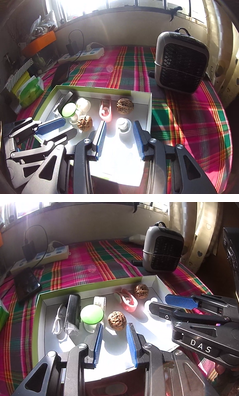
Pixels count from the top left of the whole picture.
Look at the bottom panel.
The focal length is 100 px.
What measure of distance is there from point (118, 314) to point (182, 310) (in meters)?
0.090

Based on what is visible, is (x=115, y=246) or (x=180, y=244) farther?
(x=115, y=246)

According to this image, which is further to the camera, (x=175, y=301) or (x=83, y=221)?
(x=83, y=221)

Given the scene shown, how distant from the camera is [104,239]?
451 mm

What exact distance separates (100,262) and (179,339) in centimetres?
28.4

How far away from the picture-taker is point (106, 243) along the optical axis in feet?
1.351

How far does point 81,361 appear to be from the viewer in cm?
6.0

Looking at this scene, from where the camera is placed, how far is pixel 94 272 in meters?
0.255

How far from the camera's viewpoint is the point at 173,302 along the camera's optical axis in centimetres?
15.7

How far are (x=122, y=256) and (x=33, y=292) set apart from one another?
0.957ft

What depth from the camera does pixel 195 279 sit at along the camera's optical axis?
31.0 cm

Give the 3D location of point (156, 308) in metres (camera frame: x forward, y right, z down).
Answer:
(0.137, 0.051, 0.013)

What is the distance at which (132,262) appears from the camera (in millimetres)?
304

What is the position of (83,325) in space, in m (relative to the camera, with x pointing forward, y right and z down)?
(0.158, -0.059, 0.044)

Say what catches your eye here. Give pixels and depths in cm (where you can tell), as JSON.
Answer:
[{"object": "power strip", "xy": [47, 258], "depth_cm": 26.4}, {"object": "dark phone", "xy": [27, 283], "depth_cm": 19.5}, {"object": "green-topped mushroom lamp", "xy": [91, 315], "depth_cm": 13.9}, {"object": "white cable", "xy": [58, 319]}, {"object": "pink clip", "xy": [128, 300], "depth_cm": 18.2}]

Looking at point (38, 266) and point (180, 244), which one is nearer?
point (180, 244)

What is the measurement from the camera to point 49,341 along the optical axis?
0.422ft
